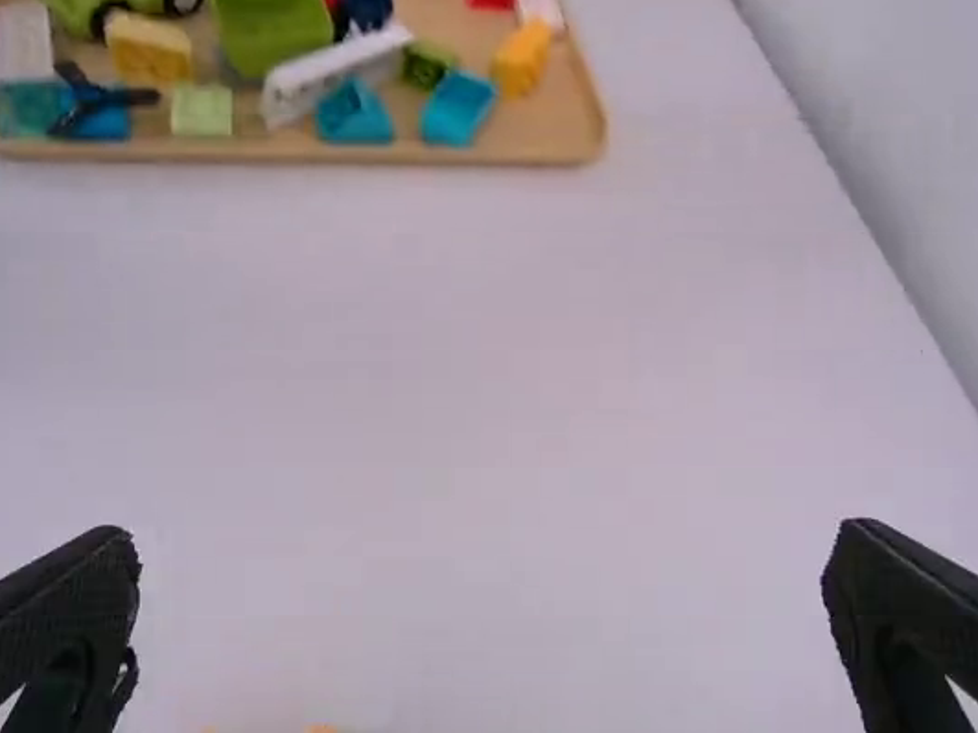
What's the approach-axis offset to the green block located at 426,61 from the fingertips (cm)? approx. 40.7 centimeters
Compute the displacement from the fingertips to the yellow block located at 520,61 in the end-effector frame. Measure in cm. right: 2.1 centimeters; up: 0.8 centimeters; forward: 41.4 centimeters
left/right distance from the fingertips to the wooden tray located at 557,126
Measure in cm. right: 4.7 centimeters
Relative to my gripper, is the green block located at 426,61 on the left or the right? left
